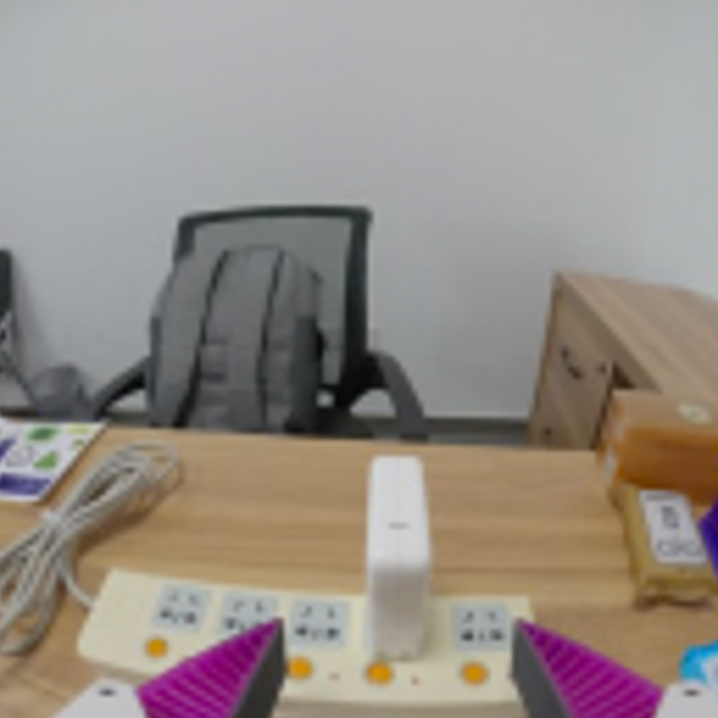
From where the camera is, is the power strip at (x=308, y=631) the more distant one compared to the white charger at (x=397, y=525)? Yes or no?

yes

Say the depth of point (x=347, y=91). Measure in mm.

1265 millimetres

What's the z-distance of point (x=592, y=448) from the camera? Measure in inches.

30.6 inches

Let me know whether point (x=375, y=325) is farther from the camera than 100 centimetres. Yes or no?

yes

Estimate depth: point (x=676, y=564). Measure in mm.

259 millimetres

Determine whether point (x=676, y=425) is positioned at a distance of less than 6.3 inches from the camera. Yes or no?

no

